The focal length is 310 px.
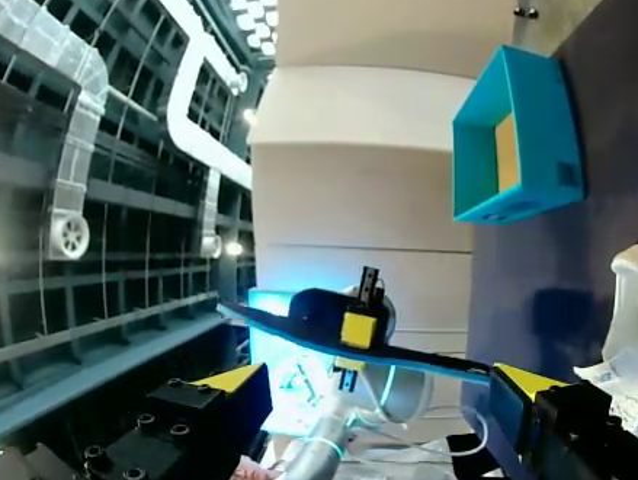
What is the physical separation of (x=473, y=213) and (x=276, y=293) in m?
1.444

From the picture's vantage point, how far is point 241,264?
745.3 centimetres

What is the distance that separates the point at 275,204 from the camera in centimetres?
199.0

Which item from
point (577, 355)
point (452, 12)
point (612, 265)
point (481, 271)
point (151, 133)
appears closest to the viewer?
point (612, 265)

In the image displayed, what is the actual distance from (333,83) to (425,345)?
6.405 ft

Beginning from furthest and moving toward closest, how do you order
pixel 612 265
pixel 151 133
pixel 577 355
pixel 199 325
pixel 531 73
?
pixel 199 325 → pixel 151 133 → pixel 531 73 → pixel 577 355 → pixel 612 265

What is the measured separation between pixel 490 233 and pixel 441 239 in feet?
3.985

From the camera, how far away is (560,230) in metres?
0.448

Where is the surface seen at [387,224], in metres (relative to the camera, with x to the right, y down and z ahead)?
(0.443, -0.101, 1.962)

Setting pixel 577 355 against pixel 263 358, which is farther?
pixel 263 358

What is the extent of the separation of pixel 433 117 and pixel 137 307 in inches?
232.07

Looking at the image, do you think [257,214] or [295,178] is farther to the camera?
[257,214]

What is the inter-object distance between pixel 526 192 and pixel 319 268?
5.693 feet

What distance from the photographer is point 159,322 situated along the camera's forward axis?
574.9cm

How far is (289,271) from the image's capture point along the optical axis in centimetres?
211.6

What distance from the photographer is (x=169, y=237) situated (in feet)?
19.429

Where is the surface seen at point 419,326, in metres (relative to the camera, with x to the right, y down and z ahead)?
(0.686, 0.604, 1.988)

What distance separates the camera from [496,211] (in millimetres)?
567

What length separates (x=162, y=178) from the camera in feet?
17.813

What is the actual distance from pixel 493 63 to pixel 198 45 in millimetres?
5725

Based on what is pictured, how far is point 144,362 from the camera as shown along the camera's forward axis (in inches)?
184.60

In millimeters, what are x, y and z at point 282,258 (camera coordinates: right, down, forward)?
(-254, 123, 2118)

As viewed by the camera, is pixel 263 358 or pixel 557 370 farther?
pixel 263 358
